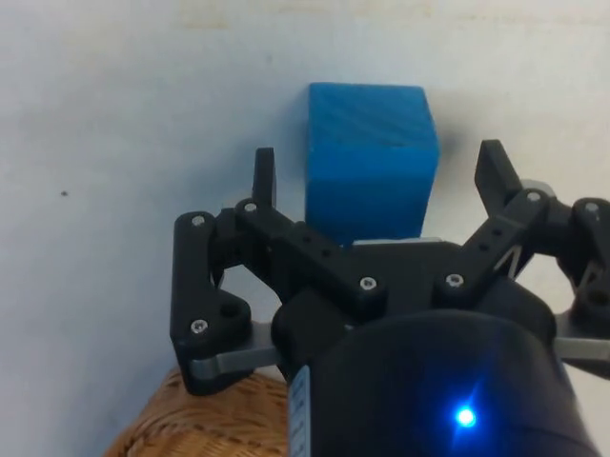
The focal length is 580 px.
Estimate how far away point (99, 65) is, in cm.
24.4
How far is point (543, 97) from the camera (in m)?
0.25
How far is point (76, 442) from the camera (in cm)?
44.0
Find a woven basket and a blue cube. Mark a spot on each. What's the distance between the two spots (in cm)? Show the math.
Woven basket: pixel (240, 421), depth ≈ 32.1 cm
Blue cube: pixel (374, 143), depth ≈ 21.1 cm
Difference in the image plane ≈ 14.9 cm
Depth difference = 32.1 − 21.1 = 11.0 cm
Straight-line distance = √(difference in the image plane² + depth difference²) = √(14.9² + 11.0²) = 18.5 cm
